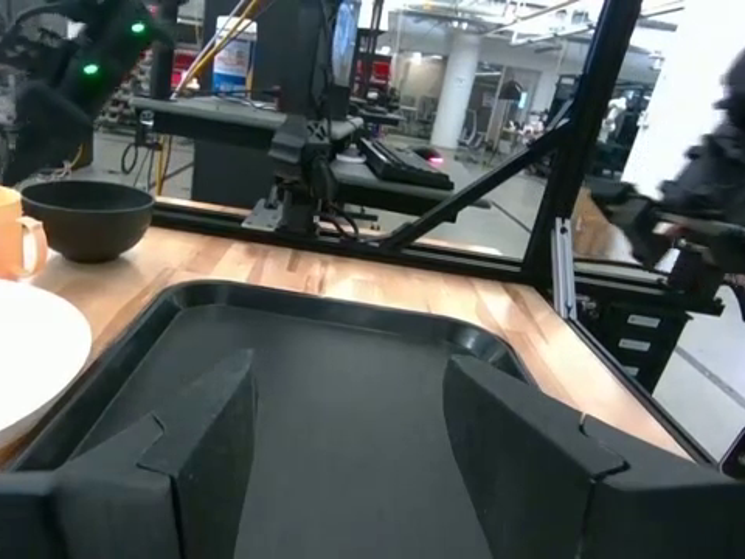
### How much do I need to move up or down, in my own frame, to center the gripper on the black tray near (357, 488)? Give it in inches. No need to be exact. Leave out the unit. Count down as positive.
+8

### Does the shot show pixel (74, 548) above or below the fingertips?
below

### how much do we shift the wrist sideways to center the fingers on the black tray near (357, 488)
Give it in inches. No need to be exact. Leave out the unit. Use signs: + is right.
+1

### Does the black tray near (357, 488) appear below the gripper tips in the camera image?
yes

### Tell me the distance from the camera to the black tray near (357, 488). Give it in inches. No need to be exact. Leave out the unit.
14

